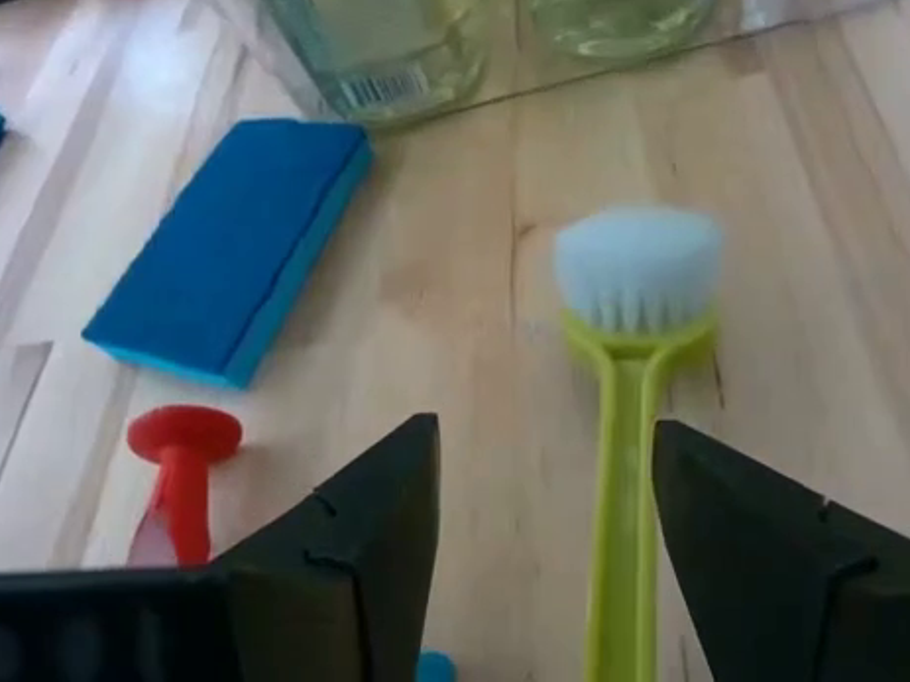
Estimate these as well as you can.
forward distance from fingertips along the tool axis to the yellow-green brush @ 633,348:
3.5 cm
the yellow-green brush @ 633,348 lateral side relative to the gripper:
Right
